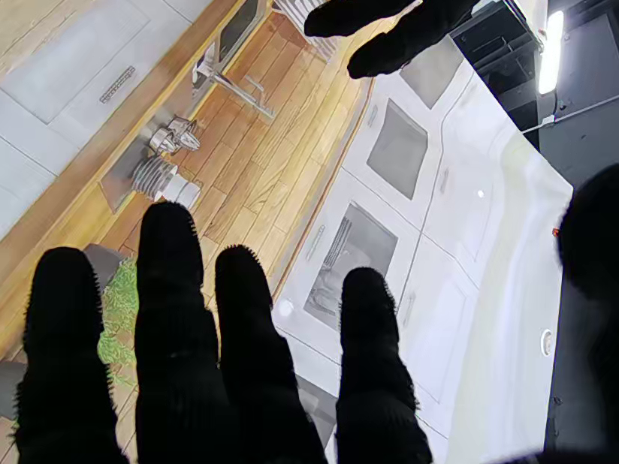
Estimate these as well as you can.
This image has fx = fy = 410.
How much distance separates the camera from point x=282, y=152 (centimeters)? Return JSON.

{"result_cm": 69.7}

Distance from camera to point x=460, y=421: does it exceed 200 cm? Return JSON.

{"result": false}

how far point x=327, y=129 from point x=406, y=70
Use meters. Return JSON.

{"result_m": 0.333}

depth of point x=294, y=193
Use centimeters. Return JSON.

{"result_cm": 68.7}

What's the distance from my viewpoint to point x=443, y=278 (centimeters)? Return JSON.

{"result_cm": 84.8}

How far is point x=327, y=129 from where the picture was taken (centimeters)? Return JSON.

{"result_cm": 76.8}

